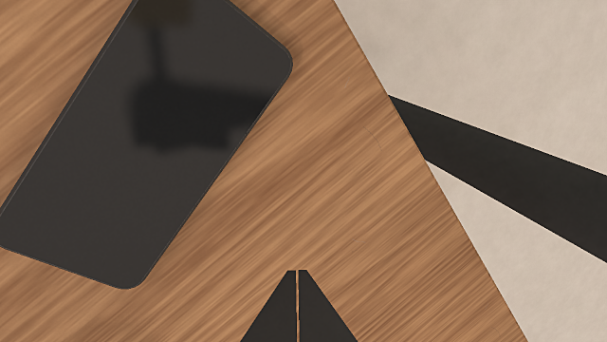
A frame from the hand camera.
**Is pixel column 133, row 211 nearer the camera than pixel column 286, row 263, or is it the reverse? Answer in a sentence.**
Pixel column 133, row 211 is closer.

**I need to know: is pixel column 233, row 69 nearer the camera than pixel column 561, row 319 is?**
Yes

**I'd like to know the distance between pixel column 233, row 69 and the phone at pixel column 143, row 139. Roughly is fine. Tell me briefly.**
0.06 m or so.

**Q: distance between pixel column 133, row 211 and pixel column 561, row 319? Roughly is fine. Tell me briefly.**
About 2.39 m apart.

